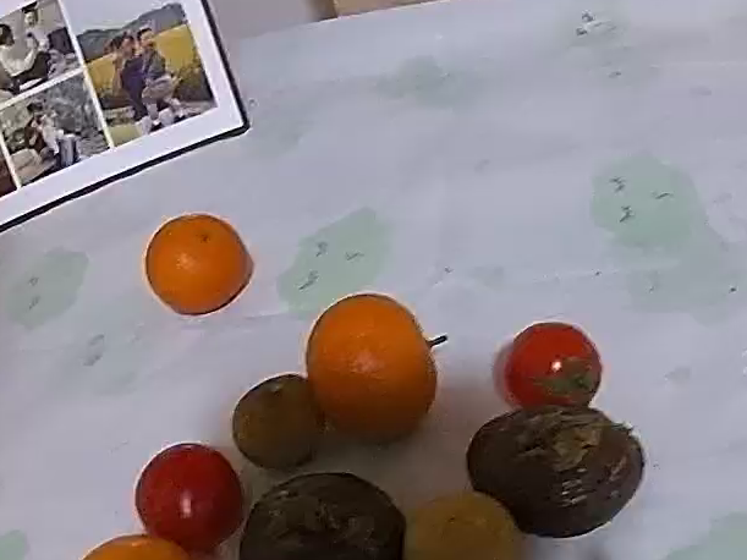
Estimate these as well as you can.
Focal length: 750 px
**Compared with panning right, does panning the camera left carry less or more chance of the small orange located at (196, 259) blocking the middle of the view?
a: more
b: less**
a

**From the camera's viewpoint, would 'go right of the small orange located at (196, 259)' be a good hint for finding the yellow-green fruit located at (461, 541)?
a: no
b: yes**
b

